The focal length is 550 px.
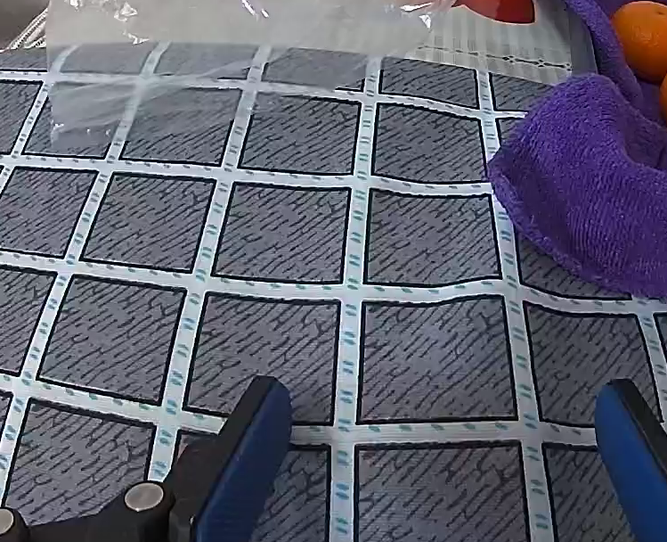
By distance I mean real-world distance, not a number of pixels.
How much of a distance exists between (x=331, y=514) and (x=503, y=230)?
0.295 feet

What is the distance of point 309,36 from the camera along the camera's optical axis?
19.9cm

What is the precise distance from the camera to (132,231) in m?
0.156

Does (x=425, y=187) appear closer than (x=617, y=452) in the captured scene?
No

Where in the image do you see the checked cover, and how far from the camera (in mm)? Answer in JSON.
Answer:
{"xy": [273, 251], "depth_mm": 151}

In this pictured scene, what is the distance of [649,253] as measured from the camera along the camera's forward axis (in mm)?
129

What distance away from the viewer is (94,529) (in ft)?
0.233

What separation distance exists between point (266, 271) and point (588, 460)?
0.094 m

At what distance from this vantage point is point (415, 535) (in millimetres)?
104

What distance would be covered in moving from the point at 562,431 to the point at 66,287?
0.136 meters

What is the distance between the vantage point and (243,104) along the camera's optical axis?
0.183 meters

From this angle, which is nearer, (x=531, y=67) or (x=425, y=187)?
(x=425, y=187)

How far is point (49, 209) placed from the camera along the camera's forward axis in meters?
0.161

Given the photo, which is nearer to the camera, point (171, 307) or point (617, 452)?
point (617, 452)

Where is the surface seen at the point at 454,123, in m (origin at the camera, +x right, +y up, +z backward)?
(0.041, 0.051, -0.181)

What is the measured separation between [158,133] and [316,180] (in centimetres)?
6.0

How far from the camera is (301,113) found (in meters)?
0.181

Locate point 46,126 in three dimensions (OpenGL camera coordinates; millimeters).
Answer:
(-108, 50, -178)
